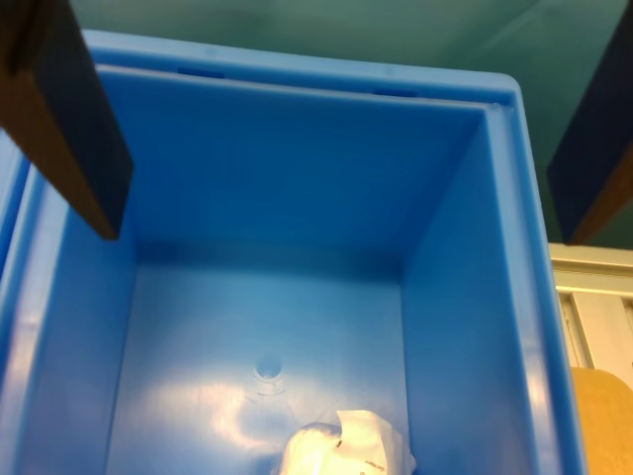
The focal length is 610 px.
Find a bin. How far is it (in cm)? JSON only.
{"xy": [330, 247], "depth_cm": 31.0}
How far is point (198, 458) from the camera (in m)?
0.259
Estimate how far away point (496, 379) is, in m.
0.194
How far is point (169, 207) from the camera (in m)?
0.273
